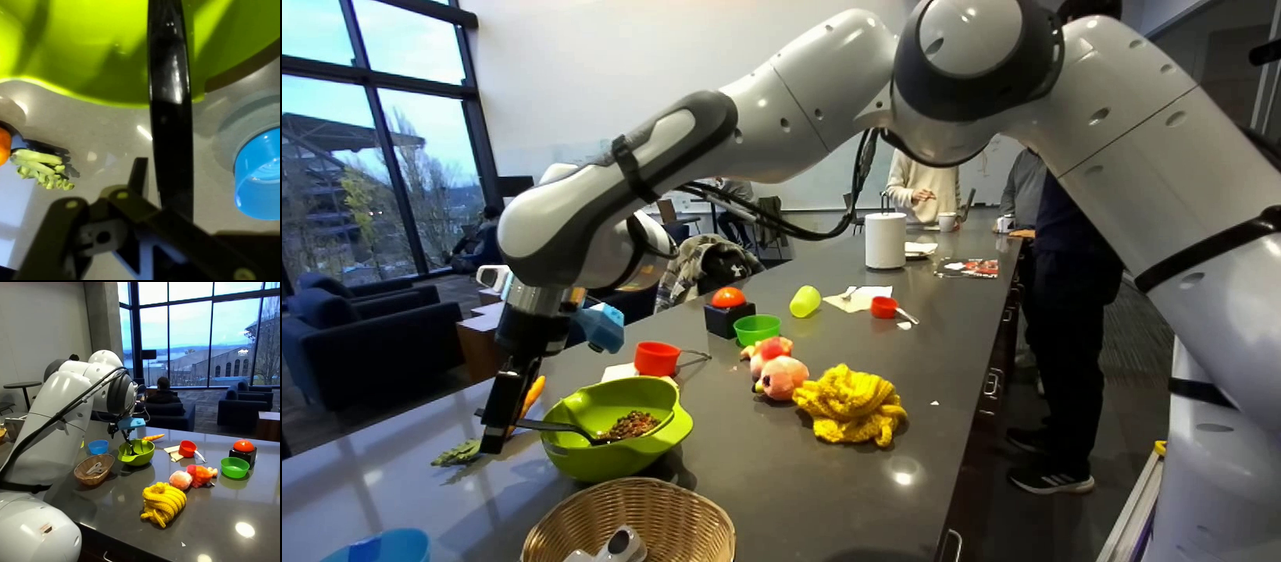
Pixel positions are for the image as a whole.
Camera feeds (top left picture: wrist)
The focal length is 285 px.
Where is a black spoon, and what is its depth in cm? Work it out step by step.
Location: (172, 117)
Edges: (150, 112), (192, 109)
Span in the image = sqrt((192 - 150)**2 + (112 - 109)**2) = 42 px
Physical span ~ 1.8 cm
Depth = focal length * physical span / span in the image = 285 * 1.8 / 42 = 12.2 cm
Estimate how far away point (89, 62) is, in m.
0.159
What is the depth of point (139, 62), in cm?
16.6
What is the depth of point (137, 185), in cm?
12.6
